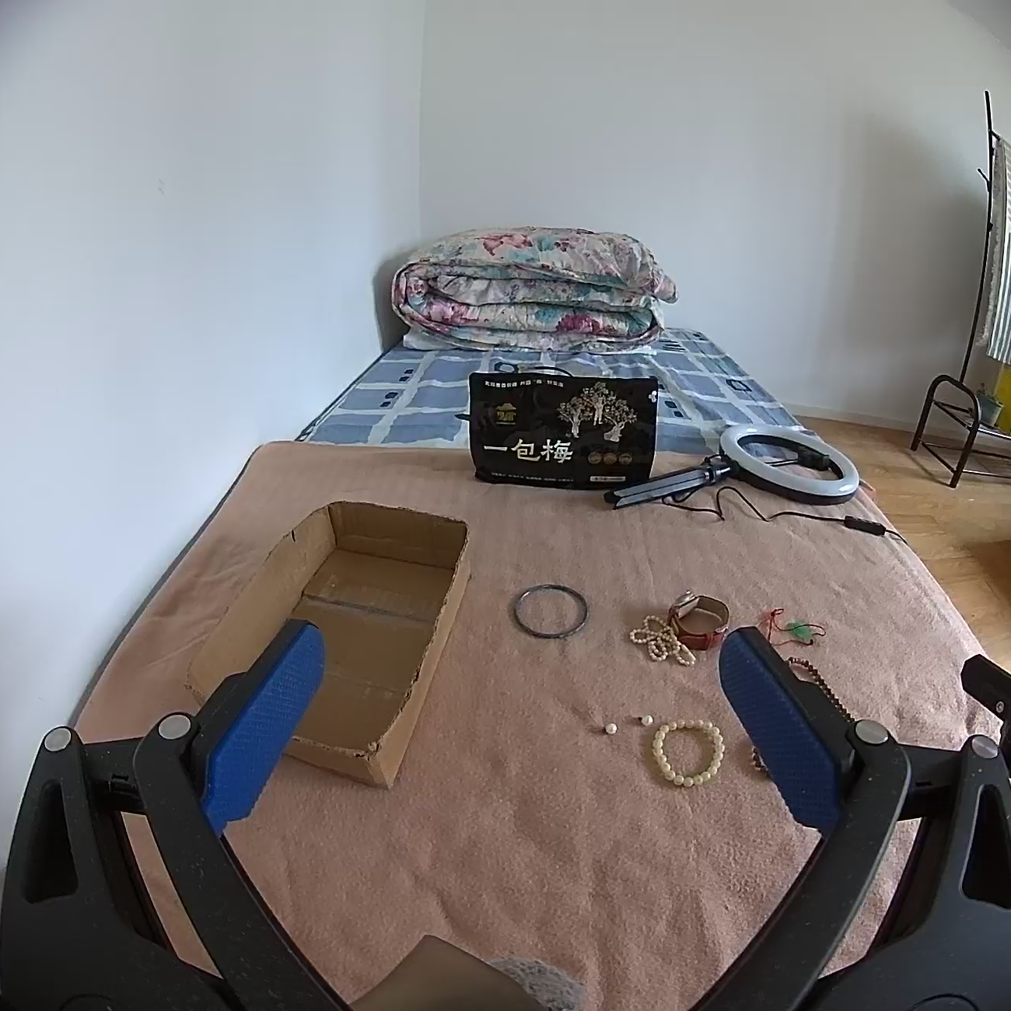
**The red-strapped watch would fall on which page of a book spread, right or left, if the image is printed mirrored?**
left

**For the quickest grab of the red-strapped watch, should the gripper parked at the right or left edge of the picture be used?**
right

